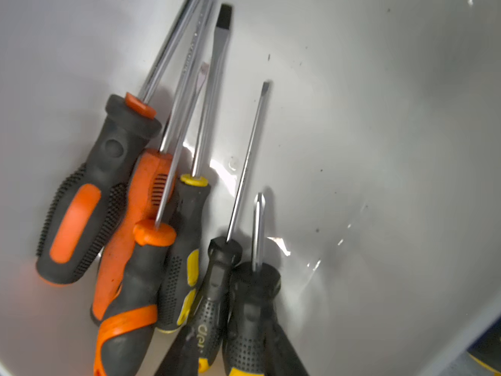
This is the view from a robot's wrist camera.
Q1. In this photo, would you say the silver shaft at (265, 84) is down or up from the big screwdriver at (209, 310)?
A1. up

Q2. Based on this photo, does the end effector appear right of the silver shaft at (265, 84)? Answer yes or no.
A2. no

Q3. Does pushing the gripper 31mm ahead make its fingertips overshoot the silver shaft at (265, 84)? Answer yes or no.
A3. no

